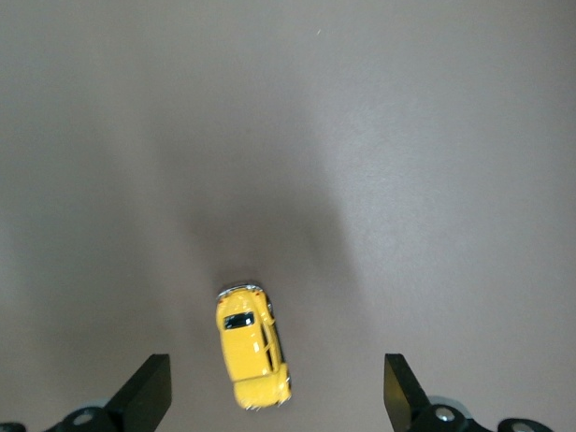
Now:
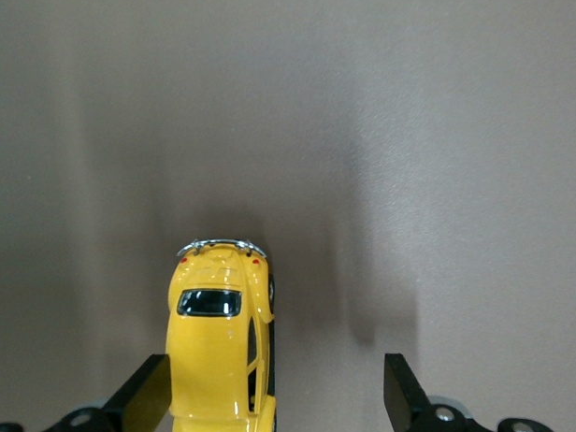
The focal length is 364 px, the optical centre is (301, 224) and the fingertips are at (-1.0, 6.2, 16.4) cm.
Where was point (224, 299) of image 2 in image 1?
[245, 317]
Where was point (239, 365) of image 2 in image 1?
[260, 349]
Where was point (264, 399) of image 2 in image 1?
[279, 364]
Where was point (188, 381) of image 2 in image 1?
[236, 361]
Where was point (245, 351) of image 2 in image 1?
[262, 341]
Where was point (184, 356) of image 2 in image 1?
[232, 350]
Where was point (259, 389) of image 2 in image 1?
[274, 359]
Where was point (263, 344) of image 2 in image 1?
[271, 335]
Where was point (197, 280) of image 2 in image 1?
[230, 311]
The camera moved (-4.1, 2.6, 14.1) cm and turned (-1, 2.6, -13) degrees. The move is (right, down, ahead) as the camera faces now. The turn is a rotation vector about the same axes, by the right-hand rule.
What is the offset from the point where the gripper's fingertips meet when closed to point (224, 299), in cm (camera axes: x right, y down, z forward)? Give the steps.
Match in image 1: (245, 317)
Lens distortion: small, but the point shifts too little to triangulate reliably
Depth ≈ 14.8 cm
Right of the camera = (x - centre x) · depth / focal length = (224 - 301) · 14.8 / 364 = -3.1 cm
Down from the camera = (y - centre y) · depth / focal length = (299 - 224) · 14.8 / 364 = 3.0 cm
From the fingertips = (right, down, depth) - fingertips = (-3.1, 3.0, 14.8) - (-1.0, 6.2, 16.4) = (-2.1, -3.2, -1.6) cm
Would the fingertips close on that exact spot? no
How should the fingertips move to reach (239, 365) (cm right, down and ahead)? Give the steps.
Match in image 1: (260, 349)
Lens distortion: small
With the camera's turn undone = (260, 349) rotated by (1, -2.6, 13) degrees = (217, 329)
Disparity in y = 329 - 365 = -36 px
Pixels from centre = 329 - 224 = 105 px
Depth = (focal length · move down - pixels from centre · move ahead) / disparity = (364 · 2.6 - 105 · 14.1) / (-36) = (946.4 - 1480.5) / (-36) = -534.1 / (-36) = 14.8 cm
Right of the camera = (x - centre x) · depth / focal length = (239 - 301) · 14.8 / 364 = -2.5 cm
Down from the camera = (y - centre y) · depth / focal length = (365 - 224) · 14.8 / 364 = 5.7 cm
From the fingertips = (right, down, depth) - fingertips = (-2.5, 5.7, 14.8) - (-1.0, 6.2, 16.4) = (-1.5, -0.5, -1.6) cm
Would the fingertips close on that exact spot? yes
